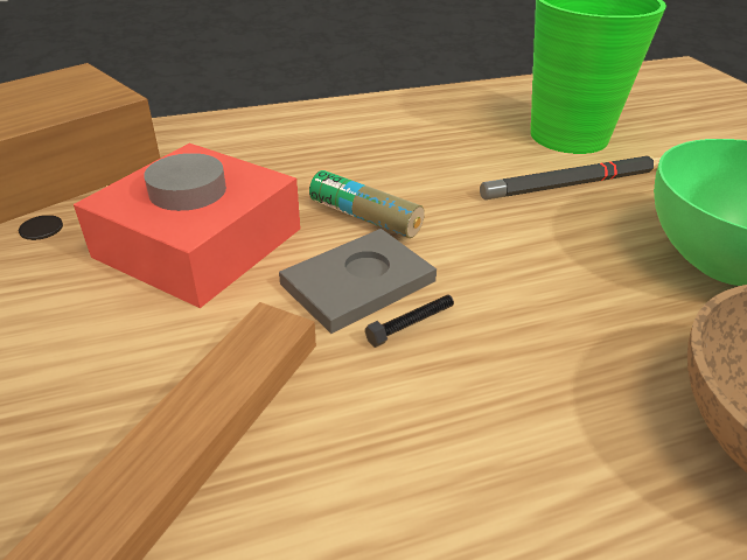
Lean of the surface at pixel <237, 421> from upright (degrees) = 1
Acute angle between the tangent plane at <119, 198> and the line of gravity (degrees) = 90
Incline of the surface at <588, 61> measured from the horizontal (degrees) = 83
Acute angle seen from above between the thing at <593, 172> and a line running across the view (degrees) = 18
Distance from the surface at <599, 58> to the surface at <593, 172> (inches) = 2.6
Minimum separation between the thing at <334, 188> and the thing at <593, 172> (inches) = 1.8
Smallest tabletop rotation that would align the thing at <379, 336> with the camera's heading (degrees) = 55
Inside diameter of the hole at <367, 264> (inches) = 0.8
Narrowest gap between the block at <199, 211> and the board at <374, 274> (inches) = 0.8
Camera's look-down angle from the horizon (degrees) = 38
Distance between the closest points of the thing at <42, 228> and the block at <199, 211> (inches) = 1.3
